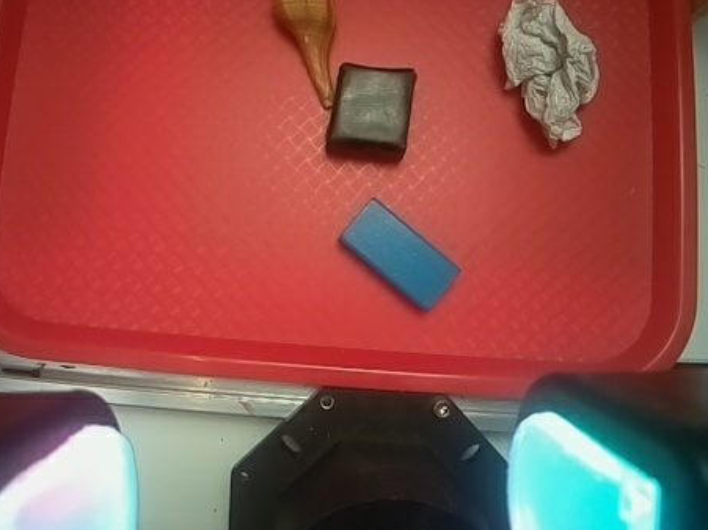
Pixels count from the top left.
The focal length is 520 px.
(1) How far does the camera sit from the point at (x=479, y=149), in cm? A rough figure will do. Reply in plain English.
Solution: Along the camera's viewing axis, the point at (x=479, y=149) is 30 cm out.
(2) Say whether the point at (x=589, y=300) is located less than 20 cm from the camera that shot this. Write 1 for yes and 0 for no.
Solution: 0
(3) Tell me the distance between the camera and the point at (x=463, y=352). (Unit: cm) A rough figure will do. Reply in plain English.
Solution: The point at (x=463, y=352) has a depth from the camera of 29 cm.
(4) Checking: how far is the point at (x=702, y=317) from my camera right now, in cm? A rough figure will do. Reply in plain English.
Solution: The depth of the point at (x=702, y=317) is 31 cm.
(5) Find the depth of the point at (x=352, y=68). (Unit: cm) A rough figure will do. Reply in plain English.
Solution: The distance between the lens and the point at (x=352, y=68) is 28 cm.
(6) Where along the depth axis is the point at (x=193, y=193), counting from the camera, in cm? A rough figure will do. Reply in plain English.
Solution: The photo places the point at (x=193, y=193) at a depth of 28 cm.
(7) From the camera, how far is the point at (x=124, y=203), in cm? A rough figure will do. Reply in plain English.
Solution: Seen from the camera, the point at (x=124, y=203) lies at a depth of 28 cm.
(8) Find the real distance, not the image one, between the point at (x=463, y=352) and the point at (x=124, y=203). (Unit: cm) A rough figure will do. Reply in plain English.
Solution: Measured in 3D, the distance from the point at (x=463, y=352) to the point at (x=124, y=203) is 21 cm.
